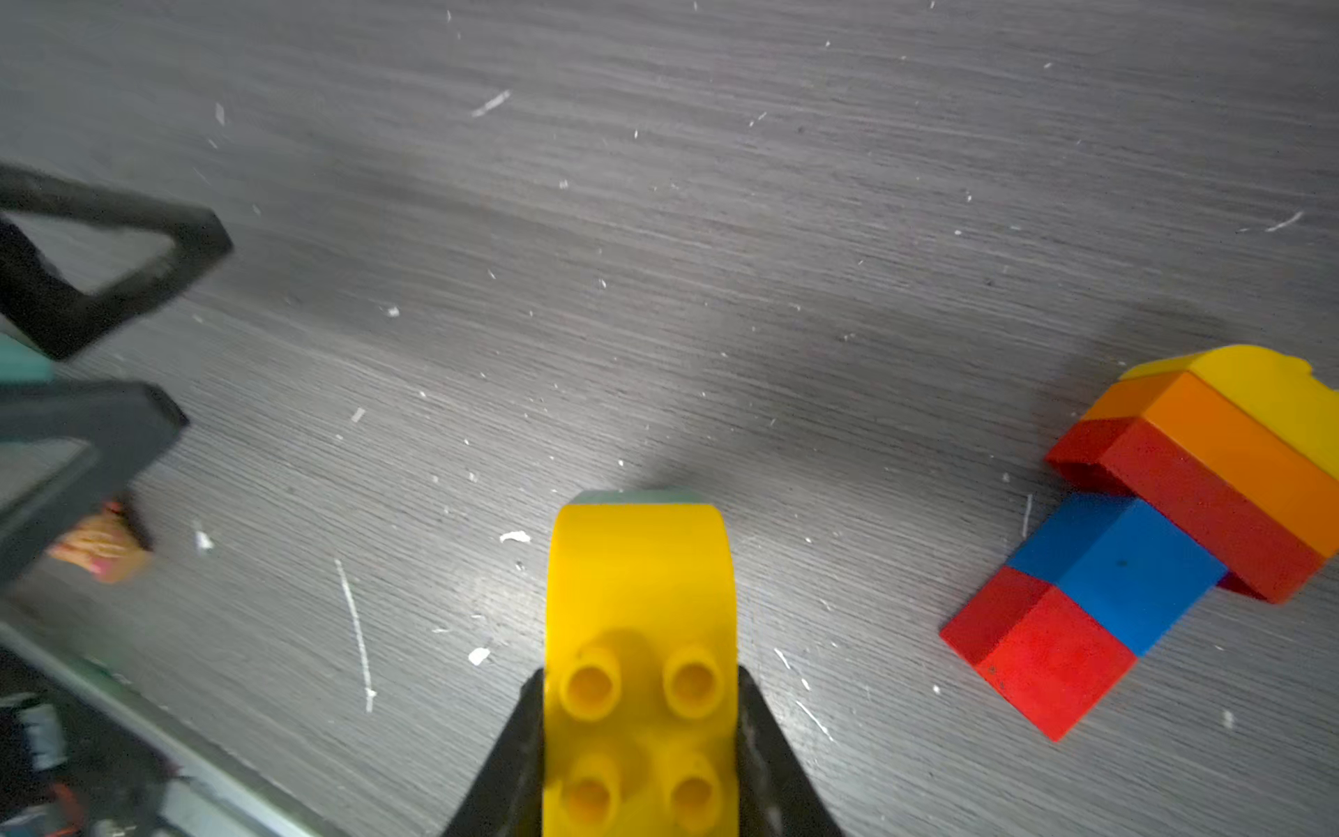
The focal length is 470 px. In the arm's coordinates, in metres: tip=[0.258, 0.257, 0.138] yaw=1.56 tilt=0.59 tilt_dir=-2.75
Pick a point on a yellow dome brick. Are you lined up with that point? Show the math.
Yellow dome brick: at (643, 580)
Where the gripper would land: (650, 689)
Gap right in the picture: about 0.003 m
Gap up in the picture: about 0.025 m
Picture right, in the arm's axes = (cos(yaw), sin(yaw)) = (cos(1.56), sin(1.56)) = (0.011, 1.000)
Picture up, in the arm's axes = (-sin(yaw), cos(yaw)) = (-1.000, 0.011)
Move = gap right * picture right + gap up * picture up = 0.003 * (0.011, 1.000) + 0.025 * (-1.000, 0.011) = (-0.025, 0.003) m
New position = tip + move = (0.258, 0.257) + (-0.025, 0.003) = (0.233, 0.260) m
Length of the move = sqrt((-0.025)^2 + 0.003^2) = 0.025 m
Lined up (within 0.02 m)? 0.025 >= 0.02, so no
